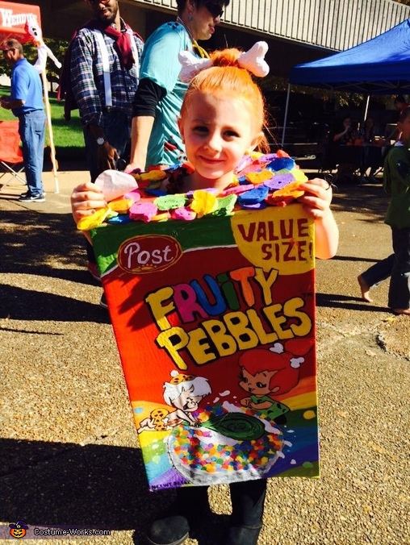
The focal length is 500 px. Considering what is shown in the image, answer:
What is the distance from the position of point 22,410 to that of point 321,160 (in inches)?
397

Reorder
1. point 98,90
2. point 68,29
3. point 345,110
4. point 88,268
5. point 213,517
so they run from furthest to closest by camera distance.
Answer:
point 345,110 → point 68,29 → point 88,268 → point 98,90 → point 213,517

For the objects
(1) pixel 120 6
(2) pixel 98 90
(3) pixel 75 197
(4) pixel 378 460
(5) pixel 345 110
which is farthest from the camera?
(5) pixel 345 110

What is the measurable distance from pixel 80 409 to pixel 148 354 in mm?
1145

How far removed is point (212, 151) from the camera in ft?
4.95

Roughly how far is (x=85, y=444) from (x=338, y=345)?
71.0 inches

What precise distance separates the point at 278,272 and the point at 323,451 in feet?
3.87

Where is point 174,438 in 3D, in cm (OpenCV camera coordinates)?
(-10, 54, 162)

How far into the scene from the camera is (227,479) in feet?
5.38

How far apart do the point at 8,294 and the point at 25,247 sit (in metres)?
1.28

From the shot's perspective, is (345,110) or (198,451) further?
(345,110)

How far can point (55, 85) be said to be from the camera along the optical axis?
52125 mm

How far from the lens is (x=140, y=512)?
188 cm

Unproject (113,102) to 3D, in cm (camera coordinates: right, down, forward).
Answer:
(-65, -121, 353)

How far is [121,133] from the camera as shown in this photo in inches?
142

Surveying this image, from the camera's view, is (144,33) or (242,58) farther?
(144,33)

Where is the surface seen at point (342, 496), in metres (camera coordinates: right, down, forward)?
(0.55, 0.90, 1.99)

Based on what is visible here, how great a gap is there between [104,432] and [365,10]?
14.5 m

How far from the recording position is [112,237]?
139 centimetres

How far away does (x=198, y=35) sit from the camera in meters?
2.58

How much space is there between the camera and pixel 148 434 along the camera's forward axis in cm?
159

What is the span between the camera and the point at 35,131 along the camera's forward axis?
22.5 ft

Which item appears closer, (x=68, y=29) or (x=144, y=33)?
(x=144, y=33)
